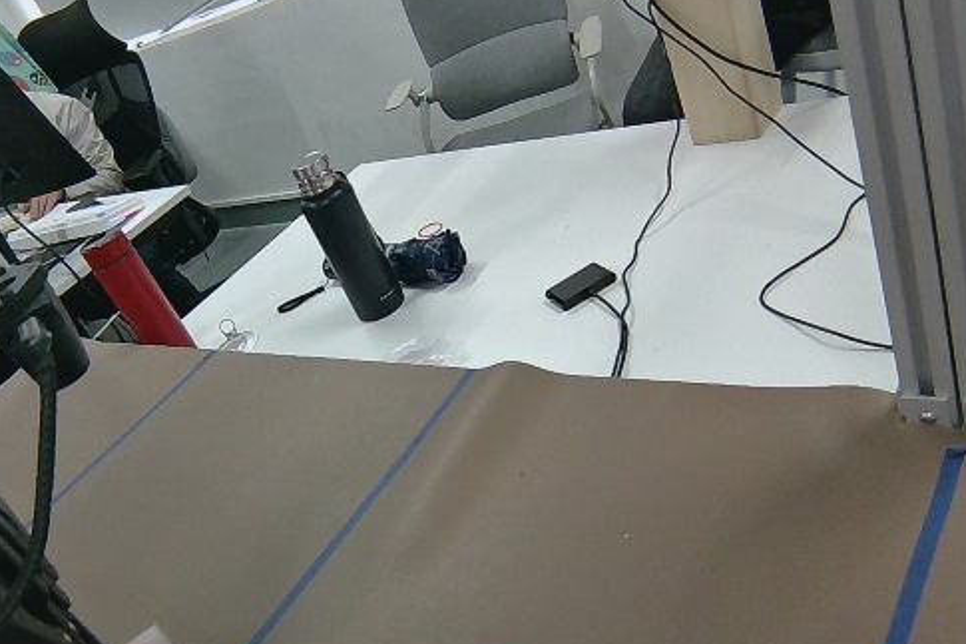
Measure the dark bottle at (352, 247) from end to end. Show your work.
Real span ≈ 23.0 cm
Opposite edges: (304, 156), (387, 313)
Span in pixels = sqrt((387 - 304)^2 + (313 - 156)^2) = 178 px
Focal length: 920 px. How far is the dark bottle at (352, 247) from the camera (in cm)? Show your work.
Depth = focal length * real span / span in pixels = 920 * 23.0 / 178 = 118.9 cm
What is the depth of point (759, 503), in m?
0.58
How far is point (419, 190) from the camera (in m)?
1.55
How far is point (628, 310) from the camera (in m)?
1.01
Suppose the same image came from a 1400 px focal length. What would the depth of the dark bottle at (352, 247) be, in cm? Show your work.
Depth = focal length * real span / span in pixels = 1400 * 23.0 / 178 = 180.9 cm
